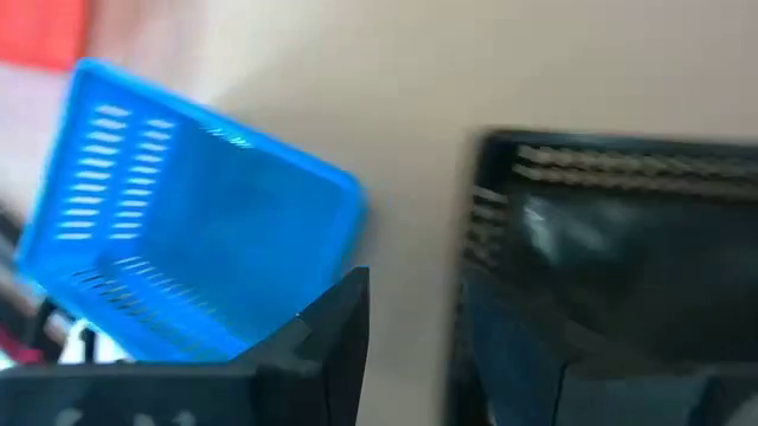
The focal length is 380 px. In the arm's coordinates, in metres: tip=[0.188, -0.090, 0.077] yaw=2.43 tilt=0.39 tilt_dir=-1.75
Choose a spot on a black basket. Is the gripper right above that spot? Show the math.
Black basket: at (616, 237)
Going straight down, the gripper lands at: (439, 249)
Error right in the picture ~ 0.086 m
Error up in the picture ~ 0.008 m
Picture right, in the arm's axes = (cos(yaw), sin(yaw)) = (cos(2.43), sin(2.43)) = (-0.757, 0.653)
Picture up, in the arm's axes = (-sin(yaw), cos(yaw)) = (-0.653, -0.757)
Move = error right * picture right + error up * picture up = 0.086 * (-0.757, 0.653) + 0.008 * (-0.653, -0.757) = (-0.070, 0.050) m
New position = tip + move = (0.188, -0.090) + (-0.070, 0.050) = (0.118, -0.040) m
Distance to move = sqrt((-0.070)**2 + 0.050**2) = 0.086 m
Lined up (within 0.02 m)? 0.086 >= 0.02, so no
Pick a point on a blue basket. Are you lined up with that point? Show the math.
Blue basket: at (190, 225)
Going straight down, the gripper lands at: (439, 249)
Error right in the picture ~ -0.155 m
Error up in the picture ~ 0.013 m
Picture right, in the arm's axes = (cos(yaw), sin(yaw)) = (cos(2.43), sin(2.43)) = (-0.757, 0.653)
Picture up, in the arm's axes = (-sin(yaw), cos(yaw)) = (-0.653, -0.757)
Move = error right * picture right + error up * picture up = -0.155 * (-0.757, 0.653) + 0.013 * (-0.653, -0.757) = (0.109, -0.111) m
New position = tip + move = (0.188, -0.090) + (0.109, -0.111) = (0.297, -0.201) m
Distance to move = sqrt(0.109**2 + (-0.111)**2) = 0.156 m
Lined up (within 0.02 m)? 0.156 >= 0.02, so no
